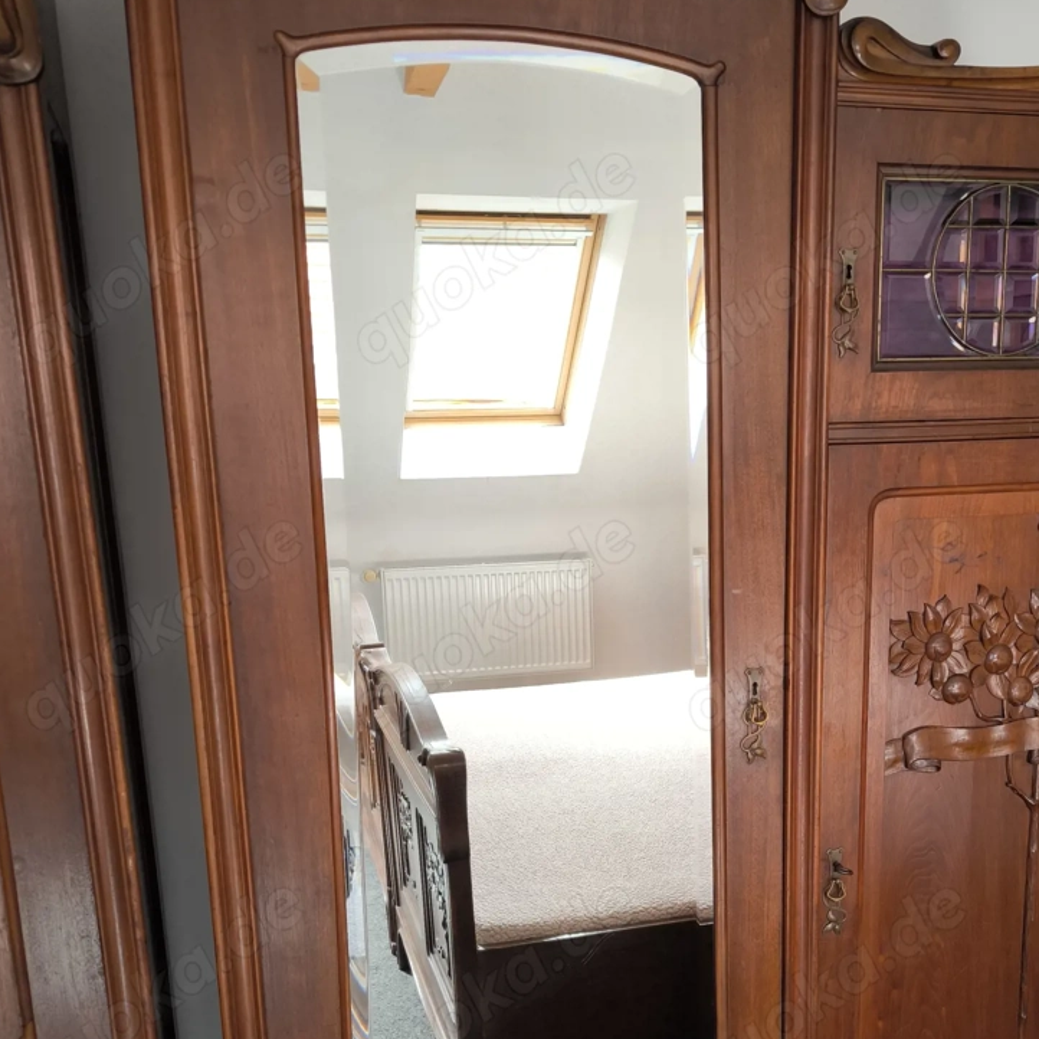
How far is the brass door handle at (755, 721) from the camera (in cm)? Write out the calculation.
Edges: (756, 669), (752, 762)
Physical span: about 11.7 cm
Apparent span = sqrt((756 - 752)^2 + (762 - 669)^2) = 93 px
Focal length: about 1330 px
Distance = focal length * physical span / apparent span = 1330 * 11.7 / 93 = 167.3 cm
